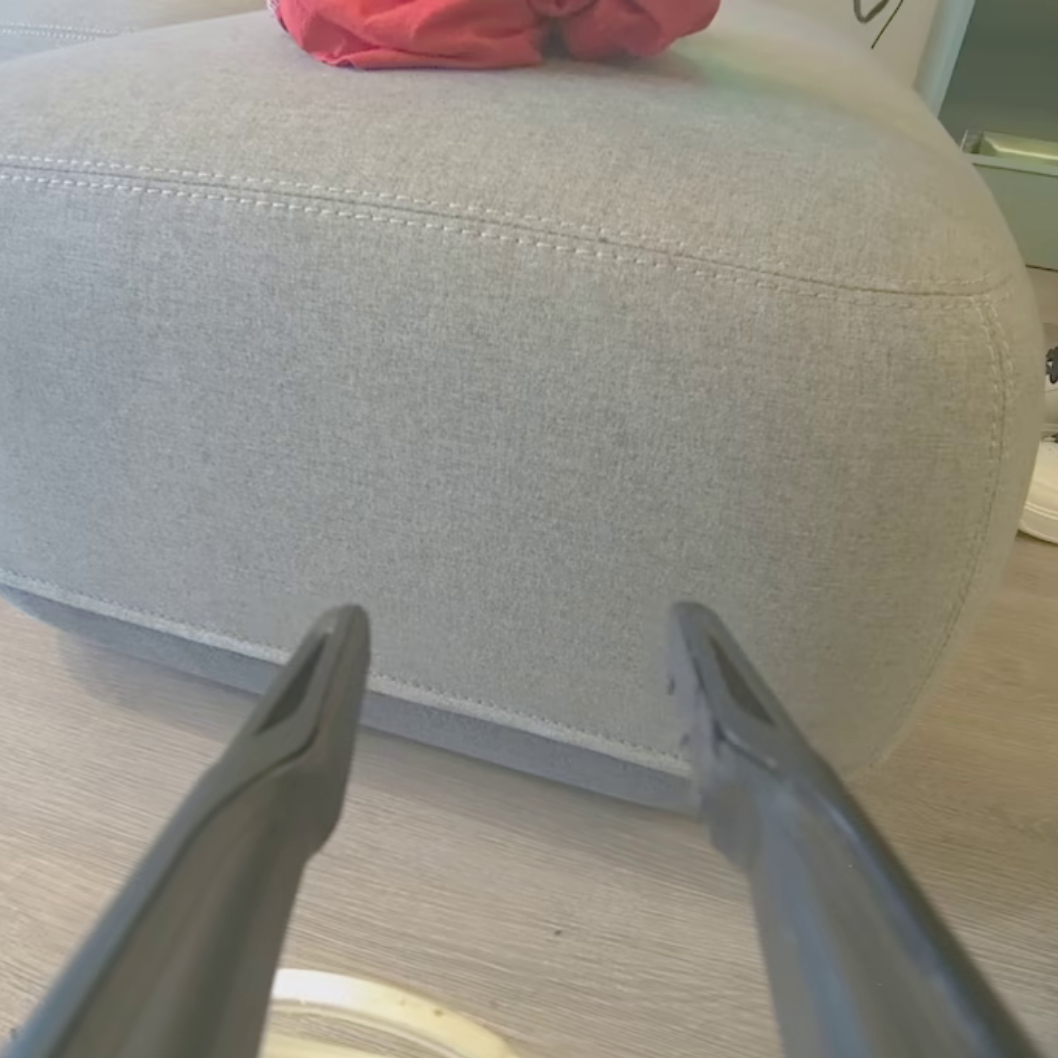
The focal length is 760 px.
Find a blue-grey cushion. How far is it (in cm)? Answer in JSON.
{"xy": [514, 354], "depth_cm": 26.3}
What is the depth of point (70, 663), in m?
0.533
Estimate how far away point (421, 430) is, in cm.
28.4
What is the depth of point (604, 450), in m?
0.268
